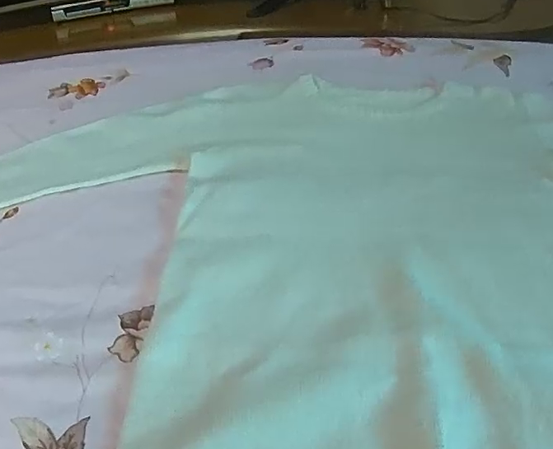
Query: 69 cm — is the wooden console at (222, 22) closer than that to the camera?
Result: No
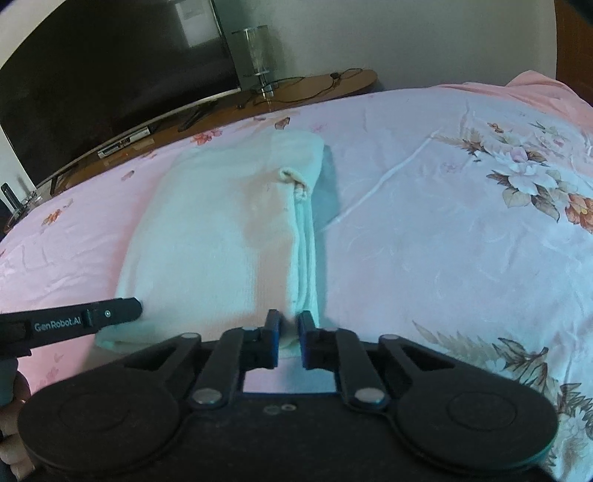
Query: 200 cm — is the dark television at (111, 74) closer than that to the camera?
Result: Yes
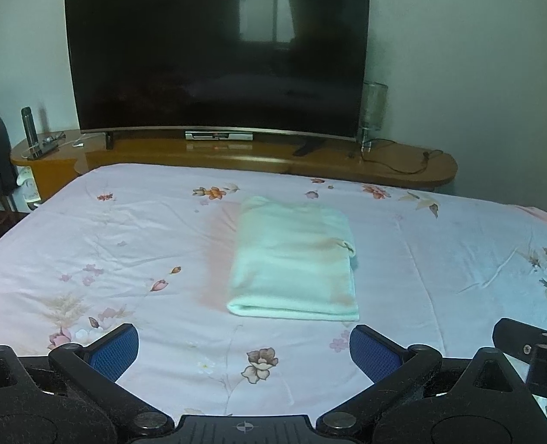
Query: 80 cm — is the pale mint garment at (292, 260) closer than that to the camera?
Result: Yes
